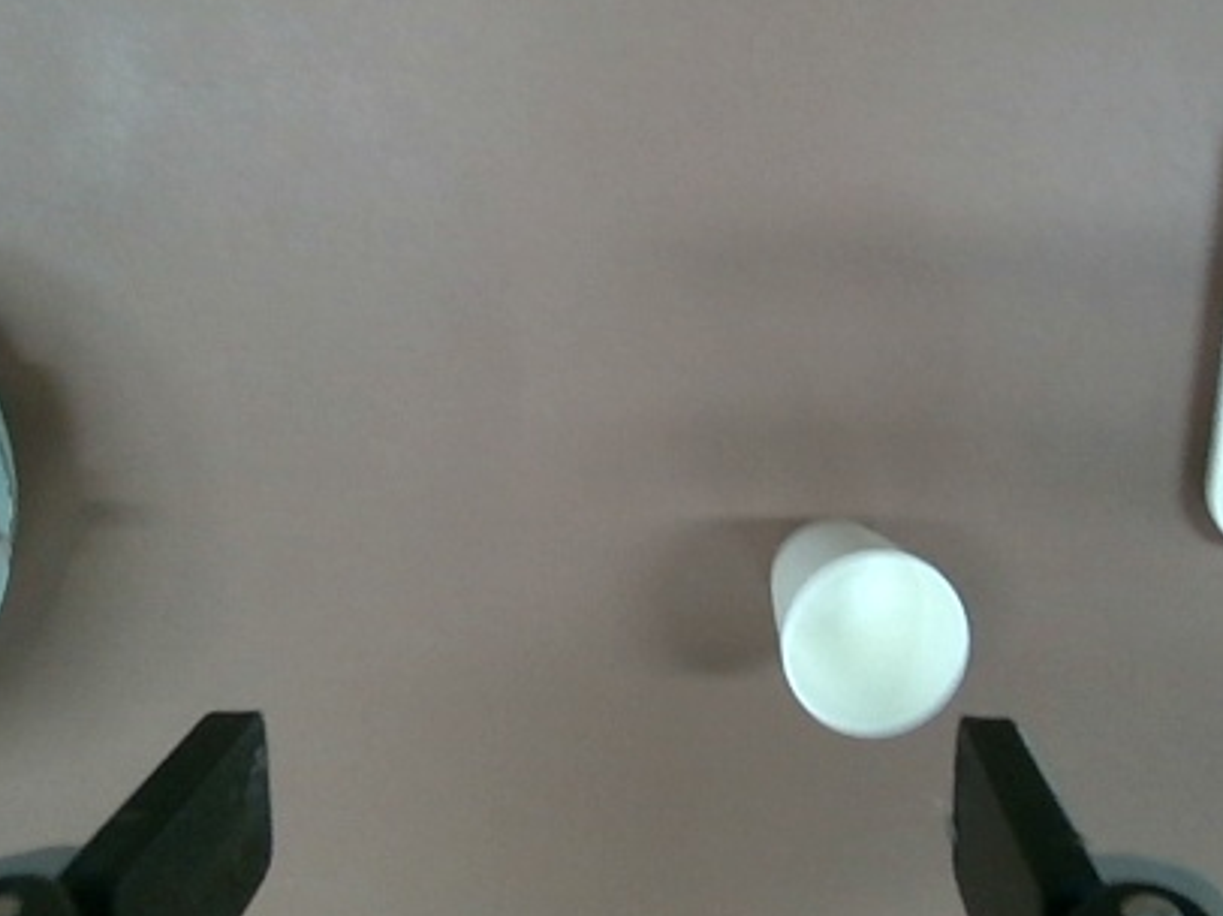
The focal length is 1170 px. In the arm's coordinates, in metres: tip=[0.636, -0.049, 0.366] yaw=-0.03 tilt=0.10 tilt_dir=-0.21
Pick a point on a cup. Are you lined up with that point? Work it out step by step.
Cup: at (872, 625)
Going straight down, the gripper lands at: (580, 391)
Gap right in the image ≈ 0.115 m
Gap up in the image ≈ -0.088 m
Image right, in the arm's axes = (cos(yaw), sin(yaw)) = (cos(-0.03), sin(-0.03)) = (1.000, -0.030)
Image up, in the arm's axes = (-sin(yaw), cos(yaw)) = (0.030, 1.000)
Move = gap right × image right + gap up × image up = 0.115 × (1.000, -0.030) + (-0.088) × (0.030, 1.000) = (0.112, -0.091) m
New position = tip + move = (0.636, -0.049) + (0.112, -0.091) = (0.748, -0.140) m
Distance to move = √(0.112² + (-0.091)²) = 0.144 m
Lined up (within 0.02 m)? 0.144 ≥ 0.02, so no
